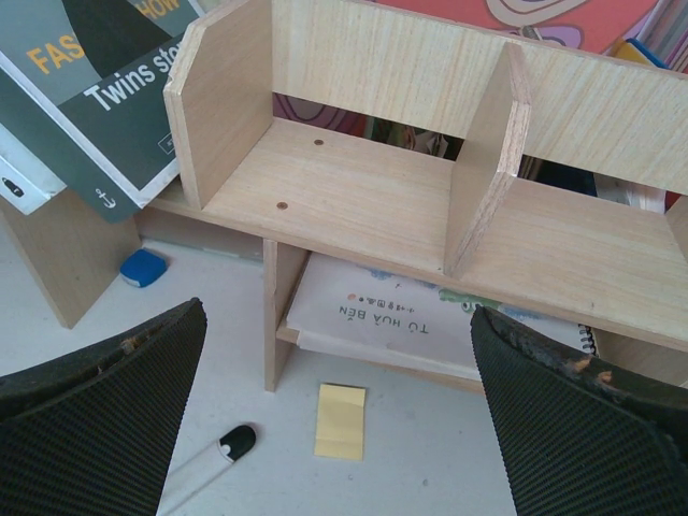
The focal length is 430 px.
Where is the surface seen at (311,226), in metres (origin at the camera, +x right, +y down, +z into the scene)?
(-0.023, -0.026, 0.306)

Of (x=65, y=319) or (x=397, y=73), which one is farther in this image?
(x=65, y=319)

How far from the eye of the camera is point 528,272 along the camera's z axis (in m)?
0.301

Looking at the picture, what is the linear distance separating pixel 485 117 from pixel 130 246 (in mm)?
481

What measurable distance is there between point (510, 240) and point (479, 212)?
90mm

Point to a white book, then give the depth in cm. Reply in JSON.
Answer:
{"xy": [430, 312], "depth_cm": 40.7}

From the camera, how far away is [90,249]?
0.495 metres

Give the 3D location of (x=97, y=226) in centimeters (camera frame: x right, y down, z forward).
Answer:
(-28.8, -4.2, 49.5)

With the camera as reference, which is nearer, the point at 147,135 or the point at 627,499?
the point at 627,499

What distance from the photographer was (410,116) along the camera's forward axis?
359 mm

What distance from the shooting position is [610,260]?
12.67 inches

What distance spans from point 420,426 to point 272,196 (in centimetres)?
31.2

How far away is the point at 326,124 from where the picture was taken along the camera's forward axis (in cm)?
72.1

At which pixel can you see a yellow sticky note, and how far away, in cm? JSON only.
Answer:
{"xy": [342, 423], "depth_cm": 46.1}

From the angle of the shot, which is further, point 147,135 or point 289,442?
point 289,442

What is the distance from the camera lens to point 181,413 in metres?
0.129

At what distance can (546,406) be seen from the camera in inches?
3.79

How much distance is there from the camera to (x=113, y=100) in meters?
0.257

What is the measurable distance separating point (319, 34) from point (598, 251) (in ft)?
0.899
